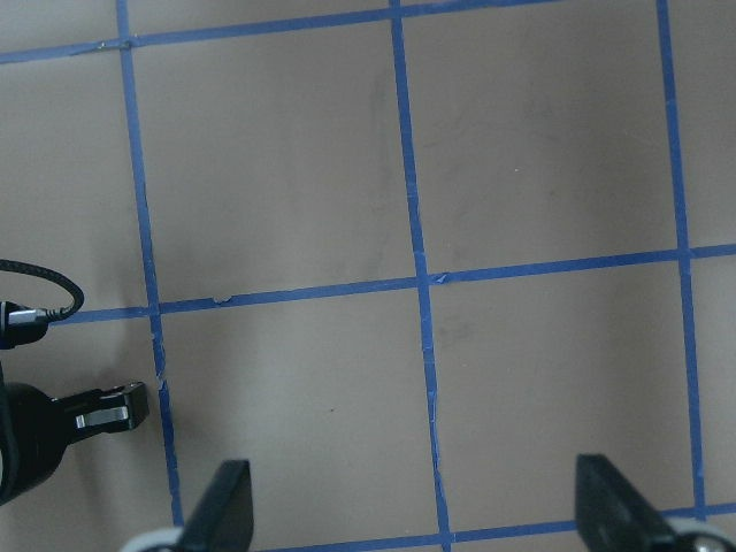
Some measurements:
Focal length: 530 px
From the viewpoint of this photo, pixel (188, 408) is 48.3 cm away.
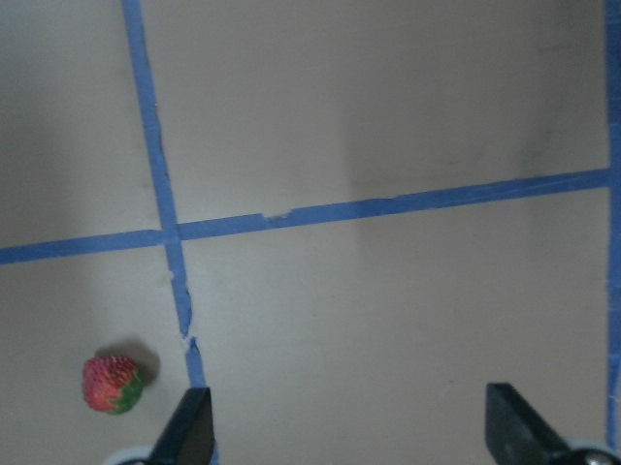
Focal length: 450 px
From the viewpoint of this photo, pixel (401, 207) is 24.5 cm away.
